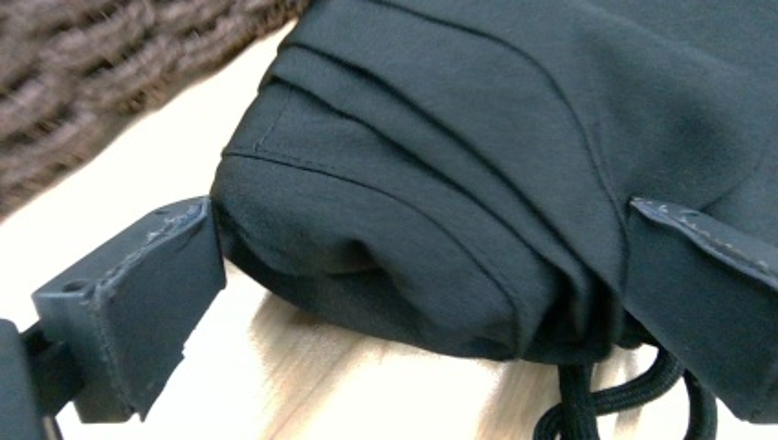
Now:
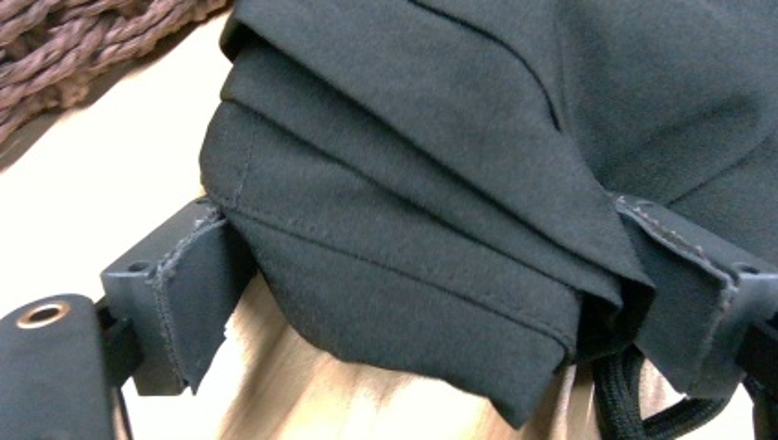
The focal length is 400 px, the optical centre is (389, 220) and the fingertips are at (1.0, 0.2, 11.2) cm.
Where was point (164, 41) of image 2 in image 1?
[230, 53]
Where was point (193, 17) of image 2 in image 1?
[255, 32]
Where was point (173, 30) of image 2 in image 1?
[238, 43]
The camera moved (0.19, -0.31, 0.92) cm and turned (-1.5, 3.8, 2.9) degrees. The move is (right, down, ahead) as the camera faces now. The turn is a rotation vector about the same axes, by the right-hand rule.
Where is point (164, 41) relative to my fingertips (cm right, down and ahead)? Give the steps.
In image 1: (230, 53)
Lens distortion: small
Without the rotation = (230, 53) rotated by (1.5, -3.8, -2.9) degrees = (187, 45)
Shift in x = 187 - 164 = 23 px
Pixels from centre = 187 - 389 = -202 px
Depth = (focal length × move right - pixels from centre × move ahead) / shift = (400 × 0.19 - (-202) × 0.92) / 23 = (76 - (-185.84)) / 23 = 261.84 / 23 = 11.4 cm
Right of the camera = (x - centre x) × depth / focal length = (164 - 389) × 11.4 / 400 = -6.4 cm
Down from the camera = (y - centre y) × depth / focal length = (41 - 220) × 11.4 / 400 = -5.1 cm
Offset = (right, down, depth) - fingertips = (-6.4, -5.1, 11.4) - (1.0, 0.2, 11.2) = (-7.4, -5.3, 0.2) cm
Would the fingertips close on that exact spot? no
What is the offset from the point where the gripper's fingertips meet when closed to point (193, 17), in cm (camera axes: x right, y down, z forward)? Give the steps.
In image 1: (255, 32)
Lens distortion: small
Without the rotation = (255, 32) rotated by (1.5, -3.8, -2.9) degrees = (213, 22)
Shift in x = 213 - 193 = 20 px
Pixels from centre = 213 - 389 = -176 px
Depth = (focal length × move right - pixels from centre × move ahead) / shift = (400 × 0.19 - (-176) × 0.92) / 20 = (76 - (-161.92)) / 20 = 237.92 / 20 = 11.9 cm
Right of the camera = (x - centre x) × depth / focal length = (193 - 389) × 11.9 / 400 = -5.8 cm
Down from the camera = (y - centre y) × depth / focal length = (17 - 220) × 11.9 / 400 = -6.0 cm
Offset = (right, down, depth) - fingertips = (-5.8, -6.0, 11.9) - (1.0, 0.2, 11.2) = (-6.8, -6.2, 0.7) cm
Would the fingertips close on that exact spot? no
